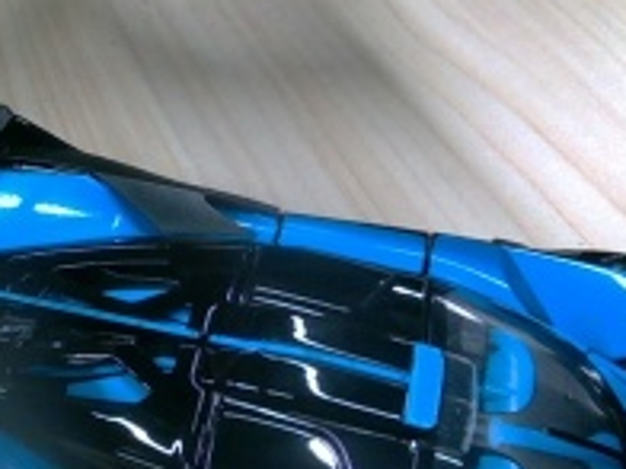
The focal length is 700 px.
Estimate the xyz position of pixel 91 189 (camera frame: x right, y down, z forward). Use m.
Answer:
(-0.036, -0.007, 0.111)

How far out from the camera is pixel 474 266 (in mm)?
109

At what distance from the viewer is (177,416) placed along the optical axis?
87mm

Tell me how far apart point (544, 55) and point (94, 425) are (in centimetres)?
13.8

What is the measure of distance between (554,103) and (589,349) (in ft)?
0.258

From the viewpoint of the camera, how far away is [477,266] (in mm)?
109

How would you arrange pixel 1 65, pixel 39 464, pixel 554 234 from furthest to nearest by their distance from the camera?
pixel 1 65
pixel 554 234
pixel 39 464

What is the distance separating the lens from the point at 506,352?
0.331ft

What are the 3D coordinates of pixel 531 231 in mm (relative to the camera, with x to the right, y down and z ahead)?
(44, 0, 145)

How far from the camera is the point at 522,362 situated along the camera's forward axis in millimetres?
100

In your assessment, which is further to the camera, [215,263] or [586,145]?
[586,145]

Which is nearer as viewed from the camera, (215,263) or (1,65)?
(215,263)

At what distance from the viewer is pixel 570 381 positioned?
0.100 metres

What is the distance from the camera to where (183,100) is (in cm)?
16.4

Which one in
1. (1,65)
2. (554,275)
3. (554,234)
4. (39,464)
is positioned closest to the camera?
(39,464)

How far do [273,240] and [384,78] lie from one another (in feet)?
0.251

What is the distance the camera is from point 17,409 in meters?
0.083

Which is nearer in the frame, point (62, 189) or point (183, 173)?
point (62, 189)

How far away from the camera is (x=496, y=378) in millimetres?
98

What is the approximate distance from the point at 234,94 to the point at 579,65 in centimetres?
8.2

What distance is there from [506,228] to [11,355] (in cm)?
9.9

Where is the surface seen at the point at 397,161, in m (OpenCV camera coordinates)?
(0.018, -0.016, 0.155)

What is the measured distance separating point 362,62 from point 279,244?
3.17 inches
